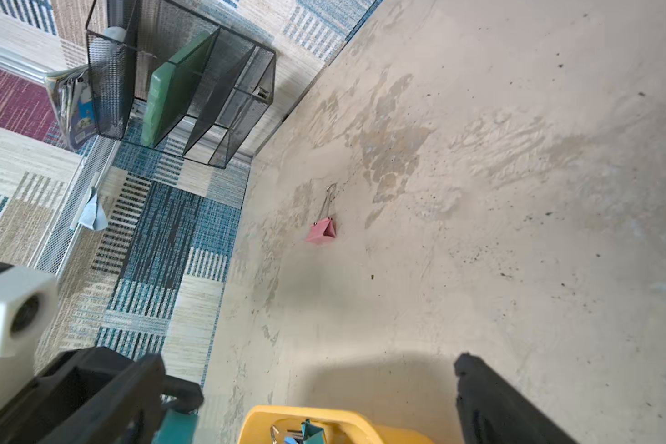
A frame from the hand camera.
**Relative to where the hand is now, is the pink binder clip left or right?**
right

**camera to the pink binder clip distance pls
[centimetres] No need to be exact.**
42 cm

